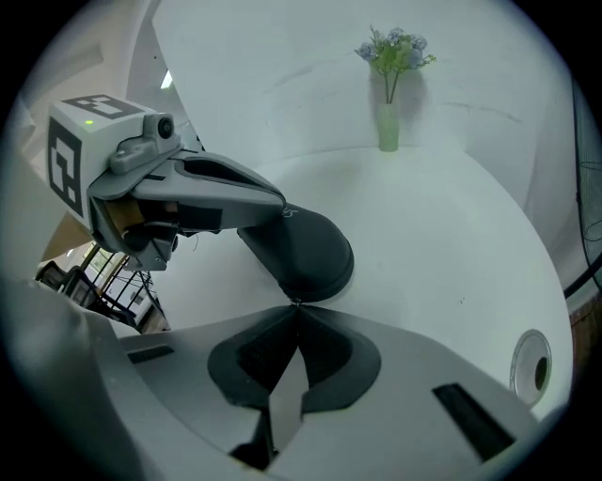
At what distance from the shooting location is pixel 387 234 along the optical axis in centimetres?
15.4

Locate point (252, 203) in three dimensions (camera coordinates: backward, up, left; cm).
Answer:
(-9.3, 2.3, 3.3)

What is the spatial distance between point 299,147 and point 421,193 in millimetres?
462

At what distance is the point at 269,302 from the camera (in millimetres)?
140

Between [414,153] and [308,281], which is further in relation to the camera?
[414,153]

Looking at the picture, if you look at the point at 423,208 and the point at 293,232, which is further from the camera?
the point at 423,208

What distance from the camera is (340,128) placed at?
1.249 feet

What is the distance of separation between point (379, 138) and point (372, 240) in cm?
34.5

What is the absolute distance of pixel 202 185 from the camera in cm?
7.4

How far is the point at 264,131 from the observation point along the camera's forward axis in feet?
1.625

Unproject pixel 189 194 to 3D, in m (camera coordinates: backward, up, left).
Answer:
(-0.066, 0.024, 0.063)

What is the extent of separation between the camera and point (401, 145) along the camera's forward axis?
12.79 inches

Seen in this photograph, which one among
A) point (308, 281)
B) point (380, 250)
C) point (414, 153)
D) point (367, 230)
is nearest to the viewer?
point (308, 281)

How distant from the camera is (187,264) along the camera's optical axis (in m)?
0.240

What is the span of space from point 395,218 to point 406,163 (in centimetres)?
19.7

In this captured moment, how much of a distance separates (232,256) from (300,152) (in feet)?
1.565

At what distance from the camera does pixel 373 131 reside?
34.0 cm
